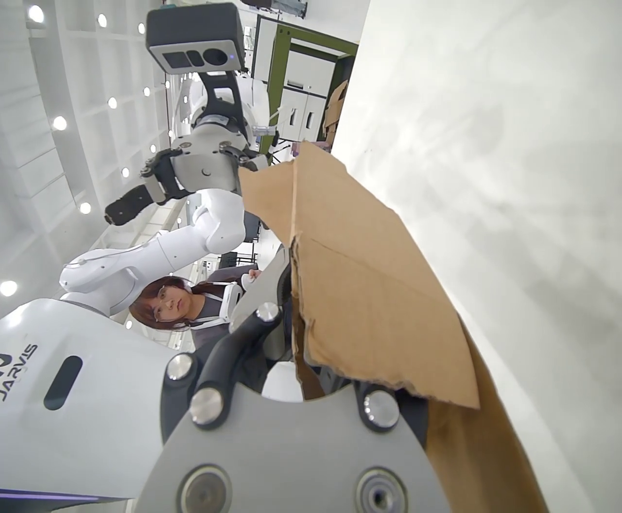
### Tell me: the surface at (525, 418) or the surface at (493, 193), which is nearer the camera? Format: JSON
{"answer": "surface at (525, 418)"}

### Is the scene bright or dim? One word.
Bright

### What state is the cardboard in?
Creased, with torn edges

### So how far away from us is the point at (369, 291) in this picture in cm? Format: JSON
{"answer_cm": 8.5}

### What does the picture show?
A robot gripper is at a piece of brown cardboard beside a pale surface, with a white robot arm and a person in a brightly lit room behind it.

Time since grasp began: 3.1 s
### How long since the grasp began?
It has been 3.1 s since the grasp began.

